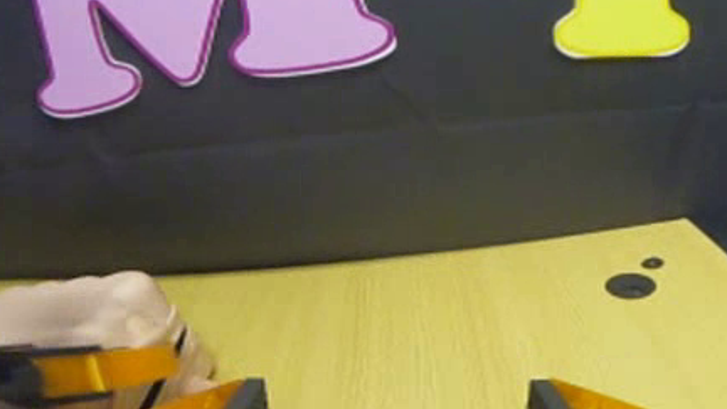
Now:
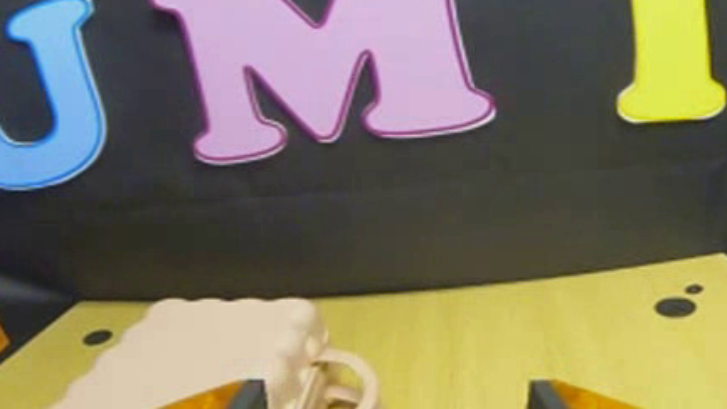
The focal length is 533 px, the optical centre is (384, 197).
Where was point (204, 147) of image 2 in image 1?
[49, 98]
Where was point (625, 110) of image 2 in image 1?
[564, 42]
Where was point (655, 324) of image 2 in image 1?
[606, 303]
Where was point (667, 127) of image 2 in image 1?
[617, 64]
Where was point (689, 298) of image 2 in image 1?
[646, 274]
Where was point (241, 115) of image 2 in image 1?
[88, 58]
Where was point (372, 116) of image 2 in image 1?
[241, 52]
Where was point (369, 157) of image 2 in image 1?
[244, 104]
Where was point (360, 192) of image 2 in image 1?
[239, 148]
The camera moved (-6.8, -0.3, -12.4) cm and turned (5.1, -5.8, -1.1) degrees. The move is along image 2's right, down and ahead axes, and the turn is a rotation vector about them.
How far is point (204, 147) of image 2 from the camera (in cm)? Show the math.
Match in image 1: (49, 98)
Lens distortion: too large to triangulate
Depth by eye ≈ 64.0 cm
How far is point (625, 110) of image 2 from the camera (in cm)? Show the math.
Match in image 1: (564, 42)
Lens distortion: too large to triangulate
Depth by eye ≈ 60.7 cm
